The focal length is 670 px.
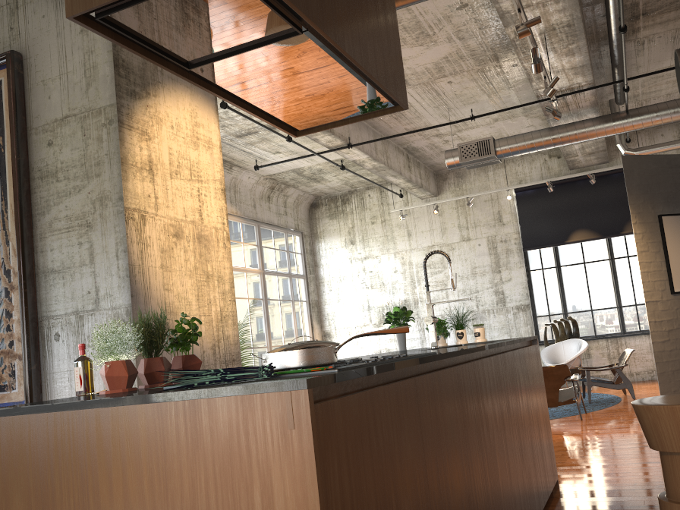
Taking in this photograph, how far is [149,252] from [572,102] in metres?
7.31

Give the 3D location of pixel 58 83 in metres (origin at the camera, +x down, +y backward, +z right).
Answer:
(-1.46, -5.80, -2.40)

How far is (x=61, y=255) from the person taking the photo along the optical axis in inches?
222

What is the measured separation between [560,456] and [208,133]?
4.82 metres

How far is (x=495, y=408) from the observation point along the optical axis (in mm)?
3712

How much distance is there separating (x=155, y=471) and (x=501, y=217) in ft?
46.4

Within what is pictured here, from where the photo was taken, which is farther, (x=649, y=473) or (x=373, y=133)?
(x=373, y=133)

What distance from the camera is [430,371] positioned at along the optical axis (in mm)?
2880

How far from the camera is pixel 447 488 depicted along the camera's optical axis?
8.76ft

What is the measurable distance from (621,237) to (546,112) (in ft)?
16.4

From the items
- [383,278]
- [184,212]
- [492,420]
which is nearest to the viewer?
[492,420]

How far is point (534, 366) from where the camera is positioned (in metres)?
5.27

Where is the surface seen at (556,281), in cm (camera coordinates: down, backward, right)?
(60, -1480, 479)

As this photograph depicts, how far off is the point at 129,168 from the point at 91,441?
3.89m

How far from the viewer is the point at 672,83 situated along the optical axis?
11.7 meters

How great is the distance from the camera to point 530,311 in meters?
14.9

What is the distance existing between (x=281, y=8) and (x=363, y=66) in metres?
0.62

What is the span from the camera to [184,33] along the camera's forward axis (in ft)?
8.11

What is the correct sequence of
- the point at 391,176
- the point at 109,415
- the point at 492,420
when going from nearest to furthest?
the point at 109,415
the point at 492,420
the point at 391,176

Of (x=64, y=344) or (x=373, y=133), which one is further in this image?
(x=373, y=133)

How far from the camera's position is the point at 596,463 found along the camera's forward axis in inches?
247

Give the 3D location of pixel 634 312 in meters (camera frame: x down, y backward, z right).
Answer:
(1.21, -14.10, 6.22)

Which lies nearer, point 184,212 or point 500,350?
point 500,350
